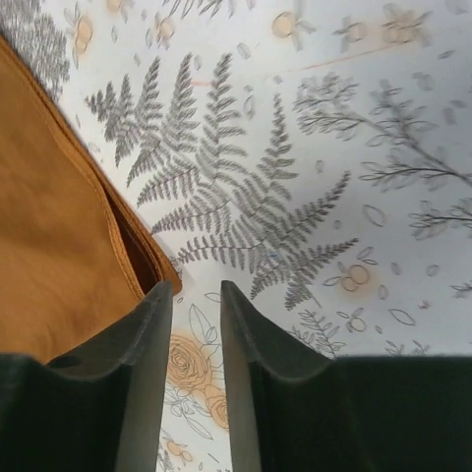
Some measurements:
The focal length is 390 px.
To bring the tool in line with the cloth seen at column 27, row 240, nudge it left.
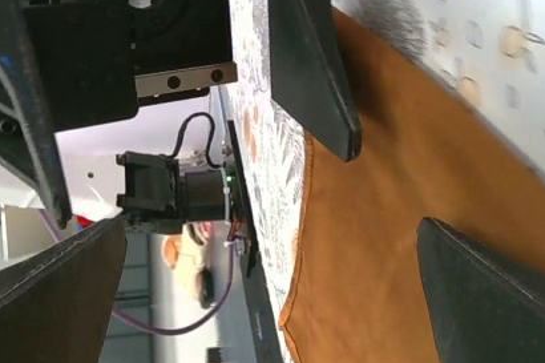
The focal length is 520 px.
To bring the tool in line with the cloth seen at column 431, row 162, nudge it right.
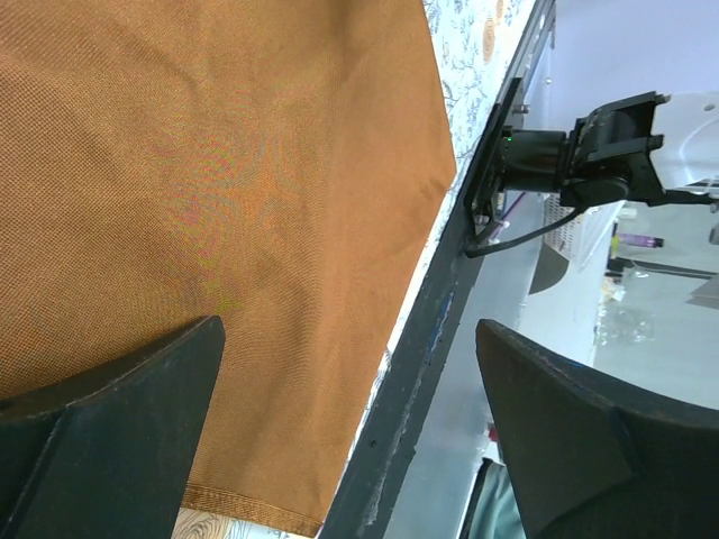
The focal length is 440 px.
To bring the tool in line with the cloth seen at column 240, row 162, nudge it left.
